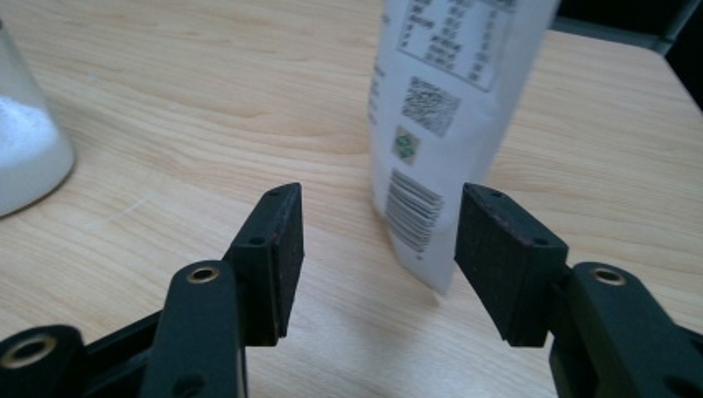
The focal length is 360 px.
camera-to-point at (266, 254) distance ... 7.2 cm
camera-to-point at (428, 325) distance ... 15.0 cm
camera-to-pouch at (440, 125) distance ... 12.9 cm
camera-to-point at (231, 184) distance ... 20.2 cm
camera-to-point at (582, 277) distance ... 6.6 cm
